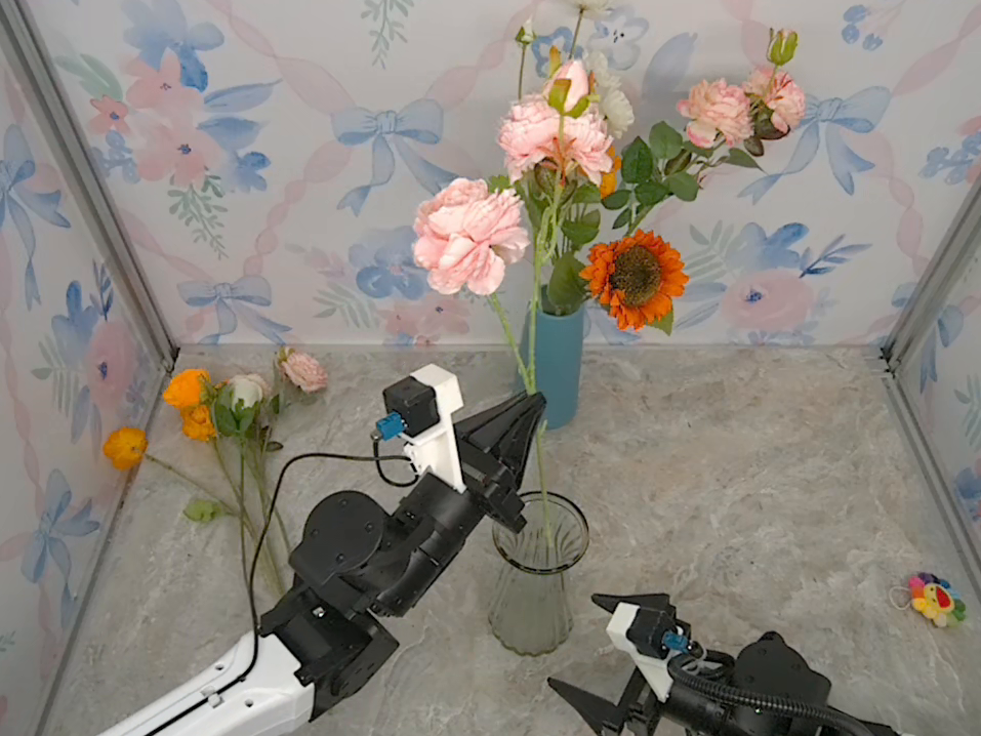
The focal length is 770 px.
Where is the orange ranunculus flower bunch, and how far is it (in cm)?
(187, 391), 111.6 cm
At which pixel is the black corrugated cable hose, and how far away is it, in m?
(855, 727), 0.625 m
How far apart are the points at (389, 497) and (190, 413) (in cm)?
32.6
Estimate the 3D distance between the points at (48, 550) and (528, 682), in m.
0.614
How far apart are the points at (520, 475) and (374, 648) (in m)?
0.174
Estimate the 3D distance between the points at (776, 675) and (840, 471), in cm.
58.4
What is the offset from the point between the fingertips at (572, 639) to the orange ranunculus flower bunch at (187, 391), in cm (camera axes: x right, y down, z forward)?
-52.1, -26.0, 37.2
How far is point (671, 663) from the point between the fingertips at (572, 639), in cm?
10.4
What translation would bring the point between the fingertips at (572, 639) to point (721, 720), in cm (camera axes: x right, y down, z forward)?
11.8, 4.6, -8.7
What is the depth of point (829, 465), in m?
1.097
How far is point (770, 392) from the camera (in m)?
1.185
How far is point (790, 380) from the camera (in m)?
1.199
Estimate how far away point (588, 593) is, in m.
0.971
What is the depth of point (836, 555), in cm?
100.4
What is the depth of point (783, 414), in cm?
115.7
